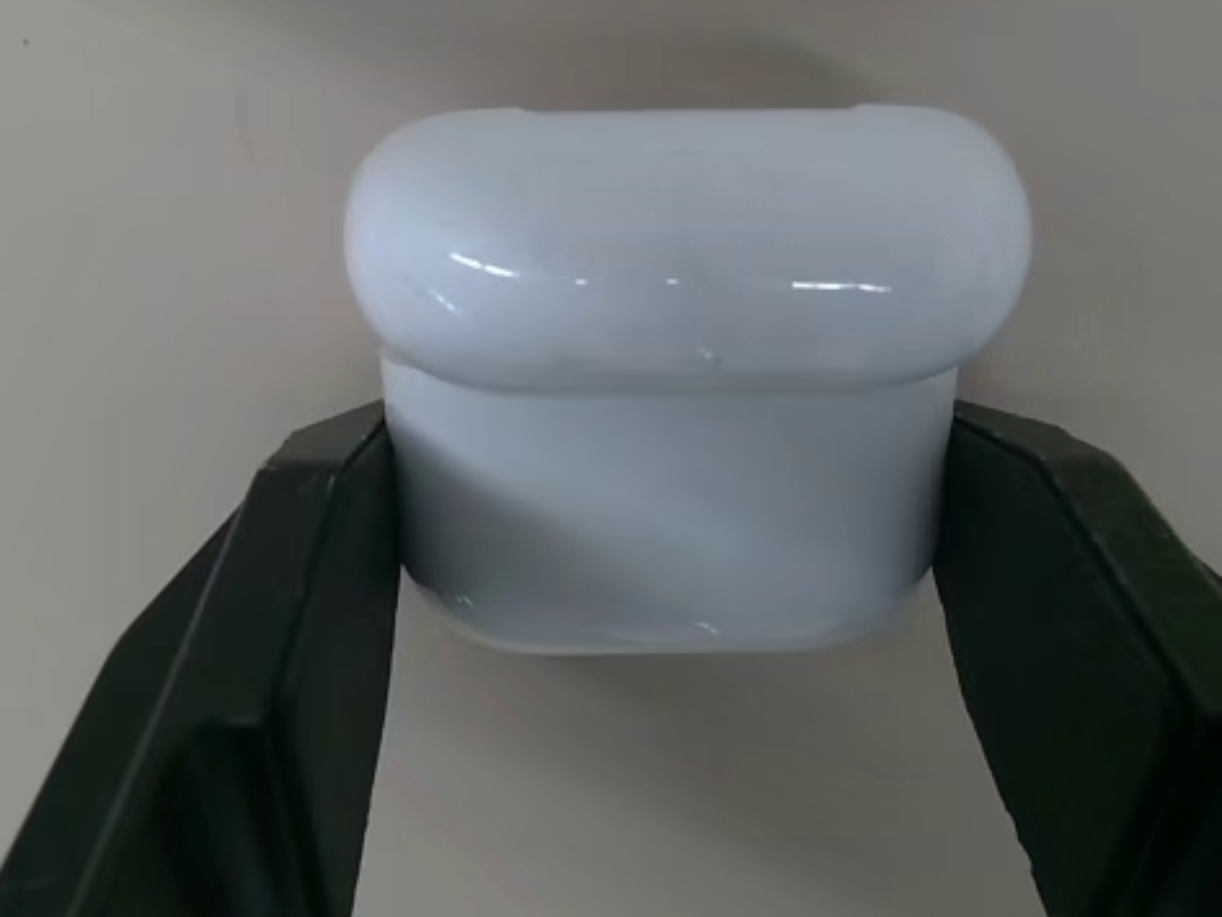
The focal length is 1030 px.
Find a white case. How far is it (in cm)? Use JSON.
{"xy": [675, 391], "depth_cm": 7.5}
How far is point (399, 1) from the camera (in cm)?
9.6
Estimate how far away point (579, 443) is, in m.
0.082
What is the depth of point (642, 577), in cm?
8.6
